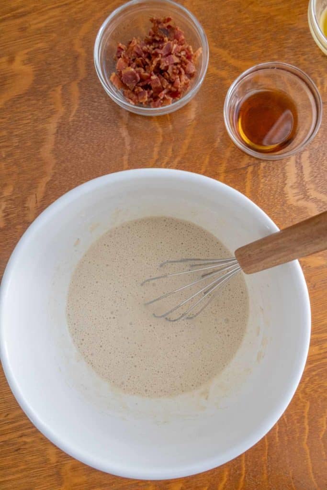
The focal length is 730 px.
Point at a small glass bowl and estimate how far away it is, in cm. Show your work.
Location: (286, 85)
Edge pixels: (228, 89), (321, 117)
Apparent size = √((321 − 228)² + (117 − 89)²) = 97 px
Physical size ≈ 8.3 cm
Depth = focal length × physical size ÷ apparent size = 730 × 8.3 ÷ 97 = 62.5 cm
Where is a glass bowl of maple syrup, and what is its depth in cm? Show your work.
Location: (272, 110)
Edge pixels: (232, 140), (312, 82)
Apparent size = √((312 − 232)² + (140 − 82)²) = 99 px
Physical size ≈ 8.6 cm
Depth = focal length × physical size ÷ apparent size = 730 × 8.6 ÷ 99 = 63.4 cm
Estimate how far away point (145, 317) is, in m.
0.65
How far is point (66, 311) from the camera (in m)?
0.65
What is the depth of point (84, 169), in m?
0.62
